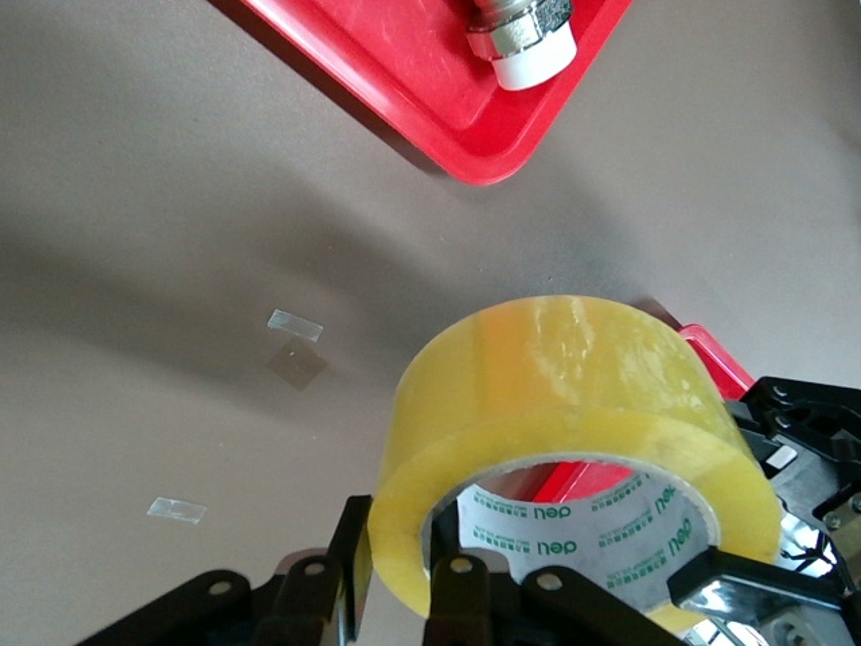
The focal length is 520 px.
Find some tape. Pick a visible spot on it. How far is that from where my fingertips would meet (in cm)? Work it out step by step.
Where the fingertips would meet: at (402, 526), depth ~ 16.4 cm
Tape: at (542, 380), depth ~ 11.6 cm
Forward = object depth - fingertip depth = 11.6 - 16.4 = -4.8 cm
Right of the fingertips ~ 3.4 cm
Down from the fingertips ~ -5.1 cm
Distance = sqrt(forward**2 + right**2 + down**2) = sqrt((-4.8)**2 + 3.4**2 + (-5.1)**2) = 7.8 cm
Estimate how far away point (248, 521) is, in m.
0.342
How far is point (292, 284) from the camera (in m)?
0.284
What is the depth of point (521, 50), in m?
0.241
